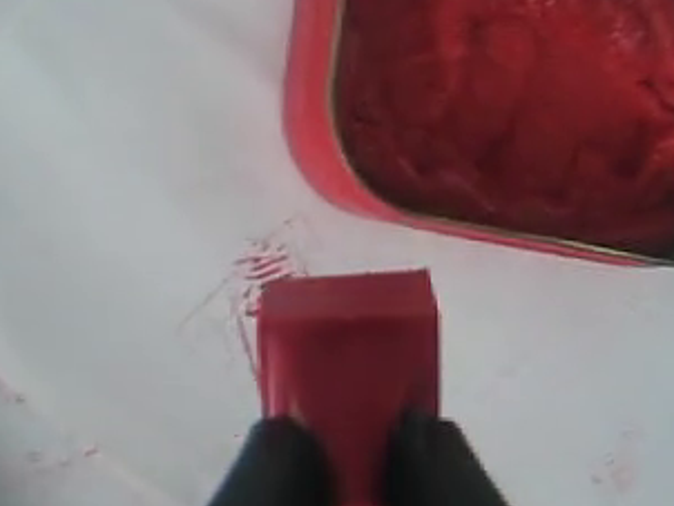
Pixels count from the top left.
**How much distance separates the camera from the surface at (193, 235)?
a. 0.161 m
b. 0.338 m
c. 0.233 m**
c

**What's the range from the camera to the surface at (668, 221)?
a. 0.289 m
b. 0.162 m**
a

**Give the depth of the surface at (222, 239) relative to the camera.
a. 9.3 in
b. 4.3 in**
a

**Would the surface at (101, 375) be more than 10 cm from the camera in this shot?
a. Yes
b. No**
a

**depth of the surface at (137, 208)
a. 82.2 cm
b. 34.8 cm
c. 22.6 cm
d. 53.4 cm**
c

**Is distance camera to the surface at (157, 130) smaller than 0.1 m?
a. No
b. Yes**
a

